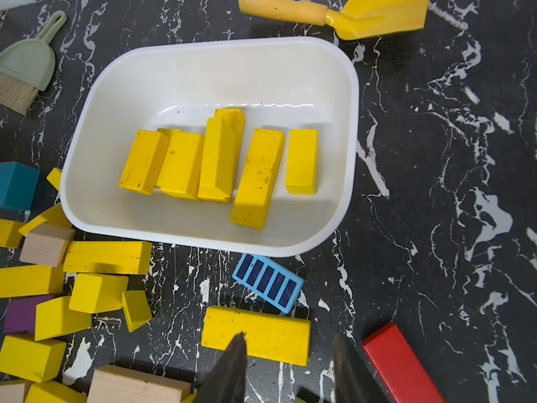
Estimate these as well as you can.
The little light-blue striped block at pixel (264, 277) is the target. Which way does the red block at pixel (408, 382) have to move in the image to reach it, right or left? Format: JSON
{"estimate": "left"}
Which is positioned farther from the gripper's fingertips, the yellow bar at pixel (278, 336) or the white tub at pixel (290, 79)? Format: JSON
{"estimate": "white tub"}
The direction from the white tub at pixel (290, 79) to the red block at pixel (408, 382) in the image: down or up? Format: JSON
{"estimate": "down"}
